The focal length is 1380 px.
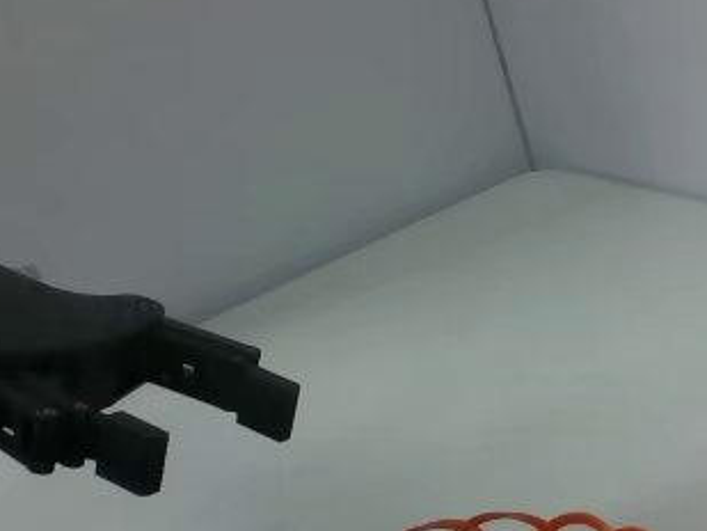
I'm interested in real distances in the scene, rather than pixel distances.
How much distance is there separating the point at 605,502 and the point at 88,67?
515 mm

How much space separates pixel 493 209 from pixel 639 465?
16.99 inches

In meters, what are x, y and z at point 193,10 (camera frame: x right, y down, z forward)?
(-0.114, -0.180, 0.997)

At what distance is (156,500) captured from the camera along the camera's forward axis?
797 mm

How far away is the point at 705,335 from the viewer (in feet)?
2.46

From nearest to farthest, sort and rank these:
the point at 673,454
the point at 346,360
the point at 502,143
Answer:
1. the point at 673,454
2. the point at 346,360
3. the point at 502,143

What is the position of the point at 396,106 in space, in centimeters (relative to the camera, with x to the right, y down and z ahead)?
(3.3, -12.2, 107.8)

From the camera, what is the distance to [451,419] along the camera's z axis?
76.2 cm

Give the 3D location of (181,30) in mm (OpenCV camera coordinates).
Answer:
(-122, -166, 997)

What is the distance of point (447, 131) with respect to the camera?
1100 millimetres

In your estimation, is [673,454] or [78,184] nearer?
[673,454]

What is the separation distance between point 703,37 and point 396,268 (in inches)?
11.17

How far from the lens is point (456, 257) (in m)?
0.99

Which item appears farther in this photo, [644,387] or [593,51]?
[593,51]

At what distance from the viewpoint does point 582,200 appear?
3.340ft

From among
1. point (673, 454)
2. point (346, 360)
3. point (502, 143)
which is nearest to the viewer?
point (673, 454)

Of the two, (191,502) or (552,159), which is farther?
(552,159)

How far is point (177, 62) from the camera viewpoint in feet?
3.28

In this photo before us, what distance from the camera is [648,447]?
26.29 inches

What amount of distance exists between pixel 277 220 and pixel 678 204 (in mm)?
300

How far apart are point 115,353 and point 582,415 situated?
1.049ft

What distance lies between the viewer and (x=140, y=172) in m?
1.01

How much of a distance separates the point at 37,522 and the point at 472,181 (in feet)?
1.53
